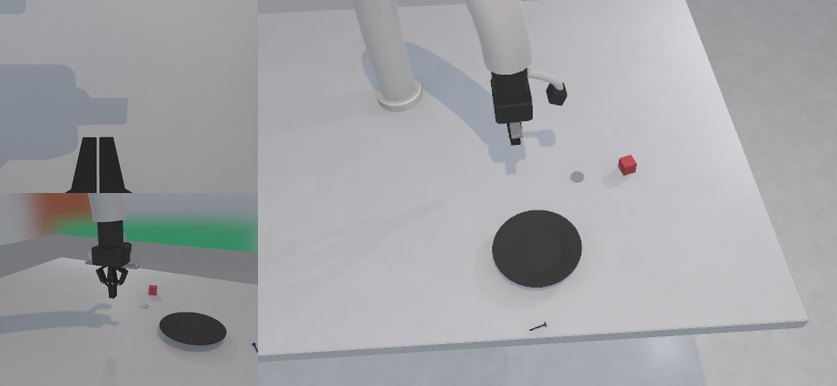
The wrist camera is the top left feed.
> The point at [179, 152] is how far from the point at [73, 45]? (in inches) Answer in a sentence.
From the point at [73, 45] to the point at [179, 152] it is 4.0 in.
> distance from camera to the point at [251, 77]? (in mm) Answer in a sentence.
Looking through the camera, the point at [251, 77] is about 170 mm away.
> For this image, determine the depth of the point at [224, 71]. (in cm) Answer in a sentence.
Seen from the camera, the point at [224, 71] lies at a depth of 16.6 cm.
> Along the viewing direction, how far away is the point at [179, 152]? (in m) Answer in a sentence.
From where the picture was taken, the point at [179, 152] is about 0.189 m away.
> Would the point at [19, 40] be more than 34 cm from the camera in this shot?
no
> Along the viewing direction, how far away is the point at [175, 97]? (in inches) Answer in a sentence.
Relative to the camera, the point at [175, 97] sits at a depth of 6.7 in.
